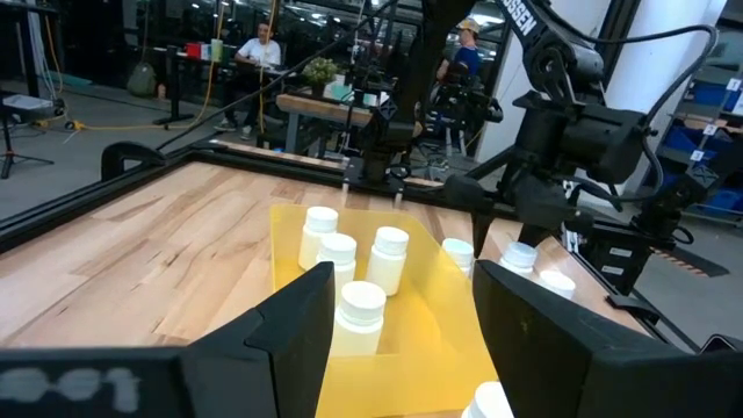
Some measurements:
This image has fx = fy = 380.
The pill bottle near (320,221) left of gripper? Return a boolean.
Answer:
True
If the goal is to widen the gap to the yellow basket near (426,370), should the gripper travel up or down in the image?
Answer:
up
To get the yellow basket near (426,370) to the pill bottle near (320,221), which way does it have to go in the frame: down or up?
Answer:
up
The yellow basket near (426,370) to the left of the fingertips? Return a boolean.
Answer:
False
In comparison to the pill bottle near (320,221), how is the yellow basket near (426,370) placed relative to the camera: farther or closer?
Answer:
closer
